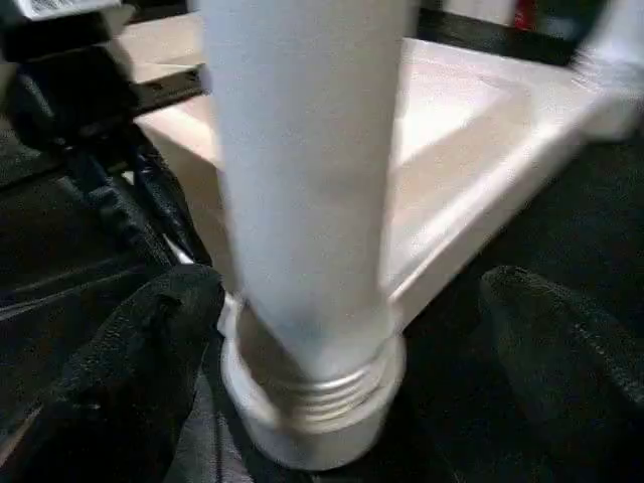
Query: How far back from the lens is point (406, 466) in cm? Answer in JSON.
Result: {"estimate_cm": 15.1}
